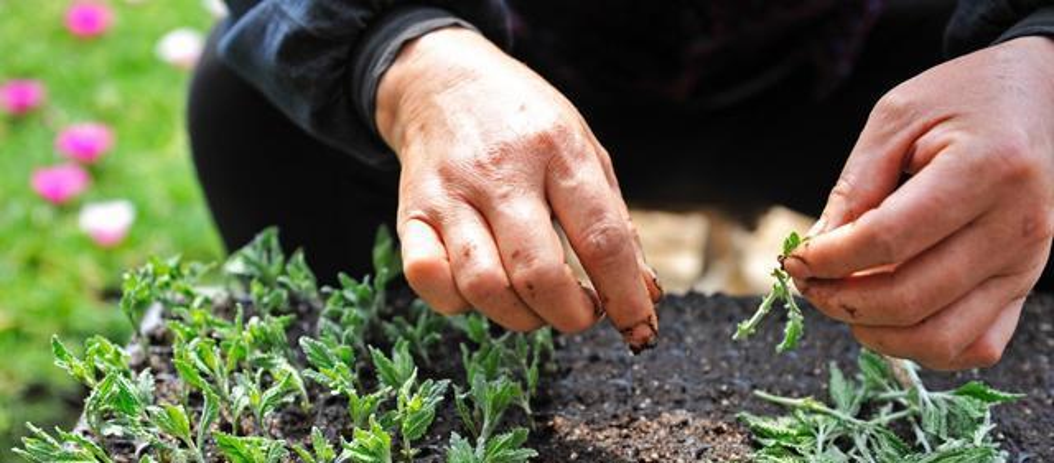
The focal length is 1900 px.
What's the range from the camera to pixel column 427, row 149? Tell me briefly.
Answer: It's about 802 mm away.
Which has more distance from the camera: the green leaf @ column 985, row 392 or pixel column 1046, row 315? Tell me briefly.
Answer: Probably pixel column 1046, row 315.
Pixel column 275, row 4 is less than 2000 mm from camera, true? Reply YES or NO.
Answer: YES
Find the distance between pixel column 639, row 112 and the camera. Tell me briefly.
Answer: It's roughly 1129 mm from the lens.
